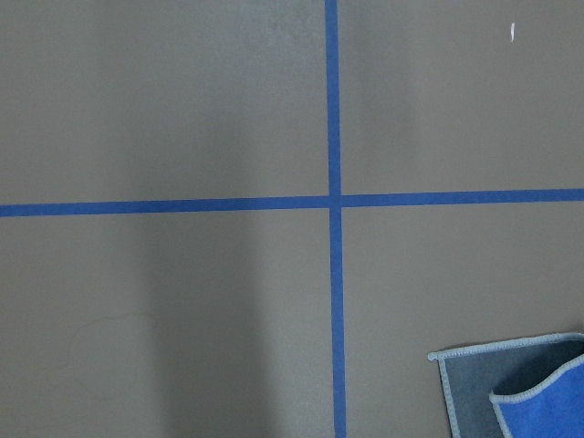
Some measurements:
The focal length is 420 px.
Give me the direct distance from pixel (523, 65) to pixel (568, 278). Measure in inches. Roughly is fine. Approximately 7 inches
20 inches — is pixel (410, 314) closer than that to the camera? Yes
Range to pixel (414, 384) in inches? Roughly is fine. Approximately 14 inches
